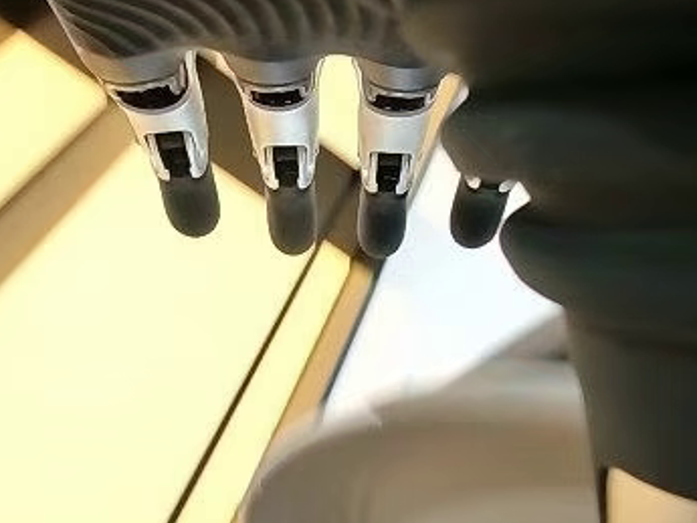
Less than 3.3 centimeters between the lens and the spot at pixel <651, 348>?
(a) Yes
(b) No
b
